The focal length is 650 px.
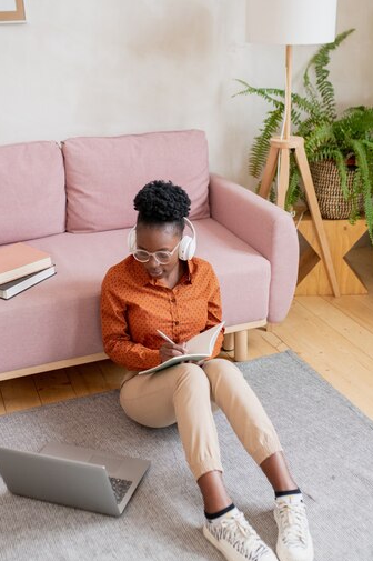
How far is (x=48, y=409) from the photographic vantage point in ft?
7.62

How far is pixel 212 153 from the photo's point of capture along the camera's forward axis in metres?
3.21

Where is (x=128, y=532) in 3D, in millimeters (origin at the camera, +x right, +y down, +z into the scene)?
(-161, 694, 1783)

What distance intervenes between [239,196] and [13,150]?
0.94 m

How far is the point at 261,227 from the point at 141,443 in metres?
0.94

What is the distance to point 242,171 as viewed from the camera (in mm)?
3299

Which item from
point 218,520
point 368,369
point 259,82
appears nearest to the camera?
point 218,520

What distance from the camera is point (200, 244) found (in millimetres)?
2573

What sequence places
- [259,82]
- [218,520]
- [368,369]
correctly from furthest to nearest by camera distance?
[259,82] → [368,369] → [218,520]

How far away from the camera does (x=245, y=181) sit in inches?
131

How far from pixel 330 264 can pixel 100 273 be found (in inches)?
47.9

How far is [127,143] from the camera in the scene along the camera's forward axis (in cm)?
278

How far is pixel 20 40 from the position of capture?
8.91ft

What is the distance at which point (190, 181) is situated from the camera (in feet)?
9.33

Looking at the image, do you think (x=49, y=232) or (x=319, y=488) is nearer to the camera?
(x=319, y=488)

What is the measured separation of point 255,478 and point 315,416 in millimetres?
389

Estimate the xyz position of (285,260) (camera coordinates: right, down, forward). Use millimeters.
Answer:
(379, -76, 2485)

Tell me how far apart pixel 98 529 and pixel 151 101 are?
1.93 meters

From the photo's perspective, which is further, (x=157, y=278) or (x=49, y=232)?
(x=49, y=232)

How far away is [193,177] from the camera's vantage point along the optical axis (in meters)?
2.86

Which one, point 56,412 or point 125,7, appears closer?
point 56,412

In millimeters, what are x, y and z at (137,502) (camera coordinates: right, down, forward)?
(-144, 647, 1888)

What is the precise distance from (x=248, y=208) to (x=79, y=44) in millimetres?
1022
